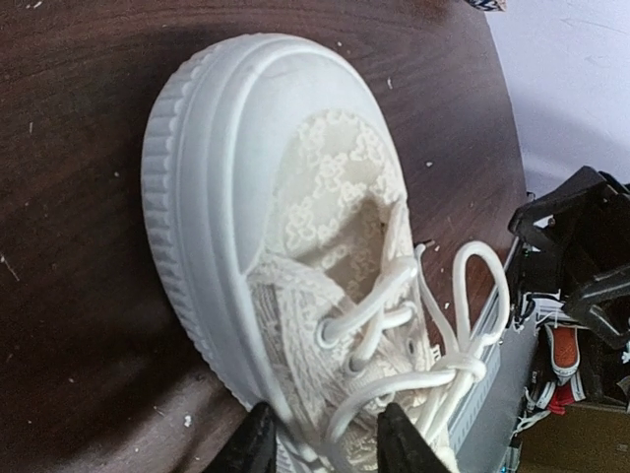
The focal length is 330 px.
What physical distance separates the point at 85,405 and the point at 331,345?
0.282ft

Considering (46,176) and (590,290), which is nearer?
(46,176)

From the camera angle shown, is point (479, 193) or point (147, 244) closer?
point (147, 244)

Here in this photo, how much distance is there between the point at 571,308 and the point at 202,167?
15.3 centimetres

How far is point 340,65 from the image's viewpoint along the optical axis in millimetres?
92

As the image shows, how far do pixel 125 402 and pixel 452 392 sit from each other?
0.367 feet

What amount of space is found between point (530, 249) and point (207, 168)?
51.1cm

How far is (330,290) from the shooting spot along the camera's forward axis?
0.292 feet

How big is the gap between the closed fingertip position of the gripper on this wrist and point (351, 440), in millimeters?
10

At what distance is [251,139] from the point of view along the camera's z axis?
0.232 feet

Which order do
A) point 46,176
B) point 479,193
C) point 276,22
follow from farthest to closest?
1. point 479,193
2. point 276,22
3. point 46,176

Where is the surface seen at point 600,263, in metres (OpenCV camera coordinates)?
(0.180, 0.011, 0.164)

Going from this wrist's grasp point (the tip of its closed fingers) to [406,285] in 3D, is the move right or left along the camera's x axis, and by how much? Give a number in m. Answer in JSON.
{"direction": "right", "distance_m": 0.029}

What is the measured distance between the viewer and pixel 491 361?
36.7 centimetres

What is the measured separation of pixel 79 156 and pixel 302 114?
0.072 metres

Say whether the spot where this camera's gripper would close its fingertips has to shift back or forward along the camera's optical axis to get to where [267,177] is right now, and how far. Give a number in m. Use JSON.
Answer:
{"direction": "back", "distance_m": 0.019}

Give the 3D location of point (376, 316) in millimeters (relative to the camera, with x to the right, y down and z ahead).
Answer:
(16, 21, 98)

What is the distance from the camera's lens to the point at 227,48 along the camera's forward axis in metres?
0.074

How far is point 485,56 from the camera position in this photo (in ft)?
1.218

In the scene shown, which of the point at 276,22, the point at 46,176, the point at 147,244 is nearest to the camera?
the point at 46,176

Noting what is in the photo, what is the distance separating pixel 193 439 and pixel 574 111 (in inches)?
26.00

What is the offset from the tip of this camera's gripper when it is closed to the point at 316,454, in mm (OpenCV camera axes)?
(-3, 9, -7)

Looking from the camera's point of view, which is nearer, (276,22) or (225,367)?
(225,367)

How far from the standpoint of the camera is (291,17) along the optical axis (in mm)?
140

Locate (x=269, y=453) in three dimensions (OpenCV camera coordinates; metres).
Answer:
(-0.014, 0.054, 0.075)

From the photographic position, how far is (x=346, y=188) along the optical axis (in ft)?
0.334

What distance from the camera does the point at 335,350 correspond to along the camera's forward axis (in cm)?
9.1
